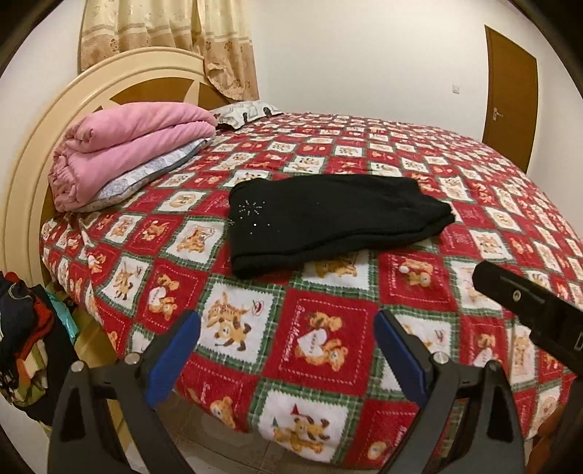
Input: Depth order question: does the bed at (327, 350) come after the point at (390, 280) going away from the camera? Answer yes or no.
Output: No.
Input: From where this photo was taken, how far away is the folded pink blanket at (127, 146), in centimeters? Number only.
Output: 40.9
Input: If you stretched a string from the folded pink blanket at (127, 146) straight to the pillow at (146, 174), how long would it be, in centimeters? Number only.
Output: 9.7
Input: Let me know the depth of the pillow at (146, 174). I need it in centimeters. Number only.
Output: 46.0
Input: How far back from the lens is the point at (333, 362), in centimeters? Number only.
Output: 17.7
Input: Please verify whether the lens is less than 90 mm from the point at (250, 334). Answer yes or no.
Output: No.
